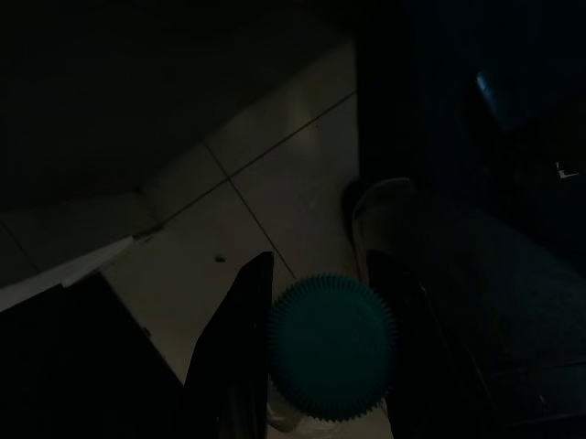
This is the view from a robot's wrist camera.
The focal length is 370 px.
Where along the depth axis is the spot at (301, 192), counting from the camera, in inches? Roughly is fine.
Its depth is about 25 inches.
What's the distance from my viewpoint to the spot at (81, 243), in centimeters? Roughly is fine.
Depth: 47 centimeters.
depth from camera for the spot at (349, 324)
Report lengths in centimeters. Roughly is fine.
The spot at (349, 324) sits about 7 centimeters away.
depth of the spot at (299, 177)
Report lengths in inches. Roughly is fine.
It's 25 inches away.
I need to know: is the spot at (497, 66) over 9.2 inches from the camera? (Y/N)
Y
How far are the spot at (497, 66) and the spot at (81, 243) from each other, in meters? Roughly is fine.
Around 0.64 meters, point to point.
